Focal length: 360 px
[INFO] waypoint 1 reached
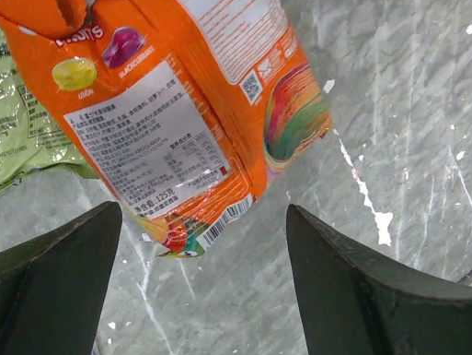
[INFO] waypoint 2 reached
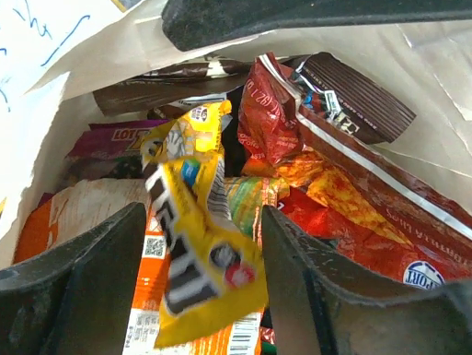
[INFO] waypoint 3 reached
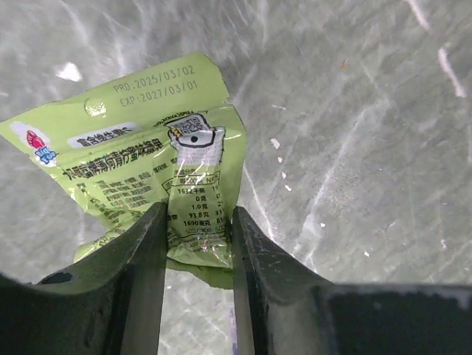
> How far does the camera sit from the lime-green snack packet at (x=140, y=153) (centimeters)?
Approx. 13.4cm
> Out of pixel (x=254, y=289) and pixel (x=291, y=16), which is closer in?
Pixel (x=254, y=289)
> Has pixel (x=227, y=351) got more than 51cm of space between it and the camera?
No
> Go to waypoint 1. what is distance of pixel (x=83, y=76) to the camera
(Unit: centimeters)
Approx. 12.6cm
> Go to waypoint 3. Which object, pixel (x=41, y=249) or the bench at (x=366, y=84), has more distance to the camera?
Pixel (x=41, y=249)
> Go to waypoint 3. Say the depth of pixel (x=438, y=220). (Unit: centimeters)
Approx. 23.2cm
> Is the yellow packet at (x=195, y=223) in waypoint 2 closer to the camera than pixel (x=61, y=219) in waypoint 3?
Yes
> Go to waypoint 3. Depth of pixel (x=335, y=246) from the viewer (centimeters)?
Approx. 24.6cm
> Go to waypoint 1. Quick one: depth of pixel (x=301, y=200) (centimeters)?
Approx. 24.9cm
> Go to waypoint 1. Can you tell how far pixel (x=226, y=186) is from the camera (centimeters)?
Approx. 16.9cm
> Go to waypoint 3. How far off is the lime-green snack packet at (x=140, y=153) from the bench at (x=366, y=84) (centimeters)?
Approx. 13.8cm
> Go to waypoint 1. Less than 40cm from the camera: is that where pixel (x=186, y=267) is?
Yes
